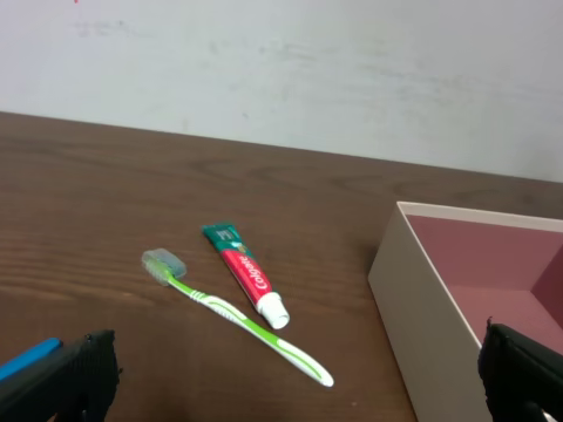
Input: To get closer to the toothpaste, which way should the gripper slide sideways in the camera's view, right or left?
Output: left
Input: If the toothpaste slid a bit leftward in the camera's view, would the room between it and the gripper become larger or smaller?
Output: larger
